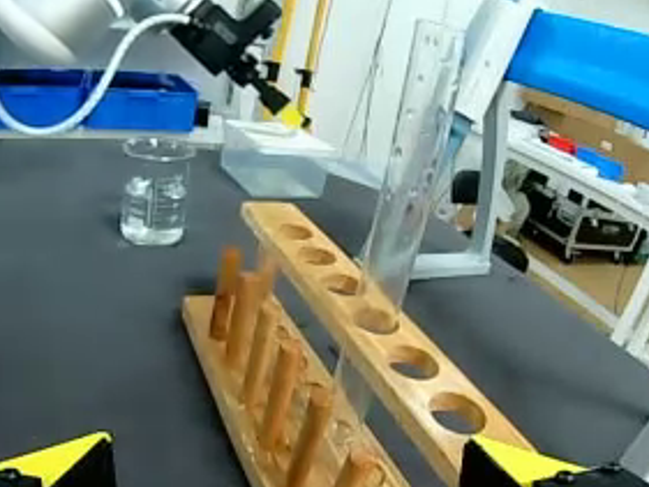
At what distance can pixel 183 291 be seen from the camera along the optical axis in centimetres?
35.4

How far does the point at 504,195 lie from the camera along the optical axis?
2.808 meters

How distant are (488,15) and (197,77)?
210.6 cm

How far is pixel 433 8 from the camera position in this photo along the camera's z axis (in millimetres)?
2652

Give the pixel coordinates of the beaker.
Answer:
(155, 190)

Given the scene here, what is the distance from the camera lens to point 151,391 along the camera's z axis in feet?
0.827

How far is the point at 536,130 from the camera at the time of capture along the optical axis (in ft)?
7.081

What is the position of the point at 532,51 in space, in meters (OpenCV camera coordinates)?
(0.162, -0.149, 0.334)

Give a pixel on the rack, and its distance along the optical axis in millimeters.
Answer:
(329,402), 174 millimeters

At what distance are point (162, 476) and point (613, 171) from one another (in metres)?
2.222

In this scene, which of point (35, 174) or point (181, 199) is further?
point (35, 174)

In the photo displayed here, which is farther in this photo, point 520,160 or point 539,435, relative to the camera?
point 520,160

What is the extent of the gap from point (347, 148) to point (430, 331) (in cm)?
249.7

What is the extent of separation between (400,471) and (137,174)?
30.3 cm

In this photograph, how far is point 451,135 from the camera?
35.7 centimetres

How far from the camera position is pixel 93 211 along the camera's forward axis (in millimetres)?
450

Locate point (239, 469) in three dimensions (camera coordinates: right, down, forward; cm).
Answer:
(-4.1, 11.0, 21.7)

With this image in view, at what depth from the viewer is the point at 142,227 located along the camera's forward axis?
40.0 cm

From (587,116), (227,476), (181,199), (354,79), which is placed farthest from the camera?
(587,116)
